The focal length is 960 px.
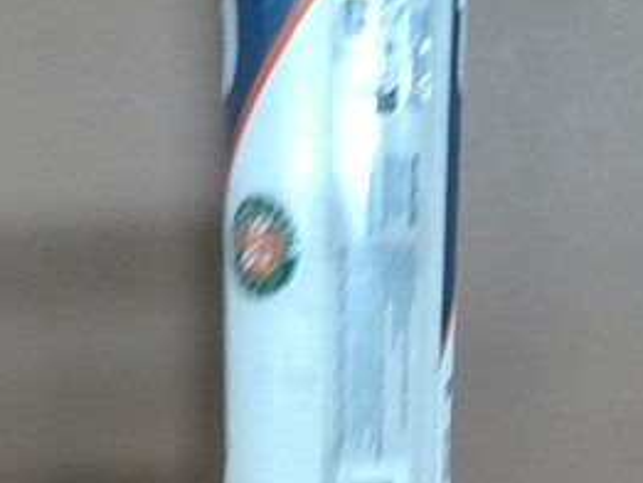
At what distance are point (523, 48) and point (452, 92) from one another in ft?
0.228

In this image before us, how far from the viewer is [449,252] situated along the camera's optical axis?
0.956 ft

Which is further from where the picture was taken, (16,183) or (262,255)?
(16,183)

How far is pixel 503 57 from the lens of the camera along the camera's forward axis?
344 millimetres

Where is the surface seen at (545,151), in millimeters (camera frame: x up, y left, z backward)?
(31, -79, -347)

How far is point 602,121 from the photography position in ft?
1.139

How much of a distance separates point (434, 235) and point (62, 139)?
140 mm

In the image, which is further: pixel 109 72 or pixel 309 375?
pixel 109 72

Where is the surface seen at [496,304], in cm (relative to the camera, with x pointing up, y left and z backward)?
(-2.4, -6.3, -35.0)

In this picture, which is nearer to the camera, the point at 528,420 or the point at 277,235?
the point at 277,235

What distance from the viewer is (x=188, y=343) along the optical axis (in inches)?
13.62

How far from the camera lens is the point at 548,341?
352 millimetres

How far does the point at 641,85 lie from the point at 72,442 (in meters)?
0.241

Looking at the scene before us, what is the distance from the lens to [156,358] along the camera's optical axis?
0.346m

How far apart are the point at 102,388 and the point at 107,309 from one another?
0.029 metres

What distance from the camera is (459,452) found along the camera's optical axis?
35.3 centimetres

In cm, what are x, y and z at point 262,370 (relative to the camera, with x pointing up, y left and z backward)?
(-3.9, 1.8, -28.2)

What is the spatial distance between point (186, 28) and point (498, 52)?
108 millimetres

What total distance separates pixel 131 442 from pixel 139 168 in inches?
3.95

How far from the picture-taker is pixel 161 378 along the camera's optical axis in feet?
1.136

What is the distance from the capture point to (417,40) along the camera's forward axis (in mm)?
275
